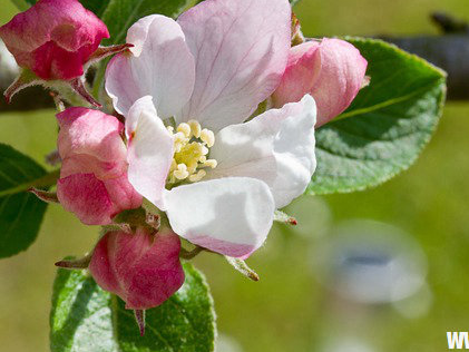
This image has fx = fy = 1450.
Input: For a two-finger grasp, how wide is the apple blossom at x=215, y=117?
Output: 3.7 centimetres
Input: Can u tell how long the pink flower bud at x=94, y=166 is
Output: 1.7 centimetres
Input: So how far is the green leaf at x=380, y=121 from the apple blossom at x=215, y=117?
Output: 4.5 centimetres
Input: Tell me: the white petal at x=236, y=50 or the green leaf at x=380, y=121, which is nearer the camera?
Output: the white petal
